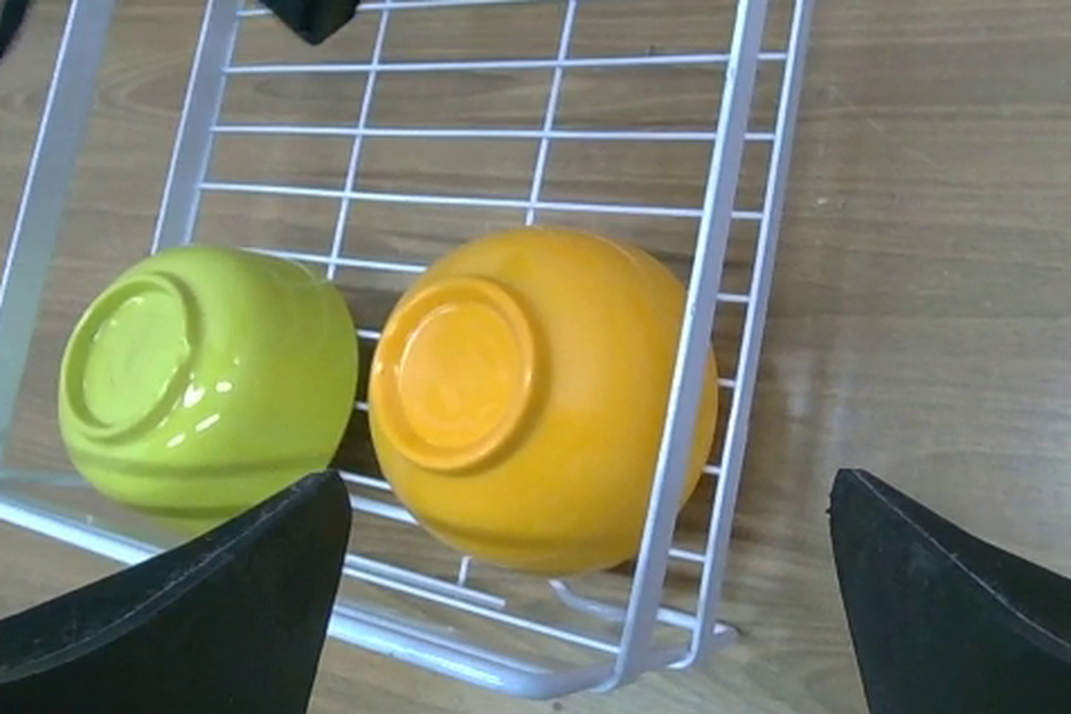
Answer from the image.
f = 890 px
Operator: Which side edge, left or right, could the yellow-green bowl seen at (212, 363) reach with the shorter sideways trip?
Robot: left
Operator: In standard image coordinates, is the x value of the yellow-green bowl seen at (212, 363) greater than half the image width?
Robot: no
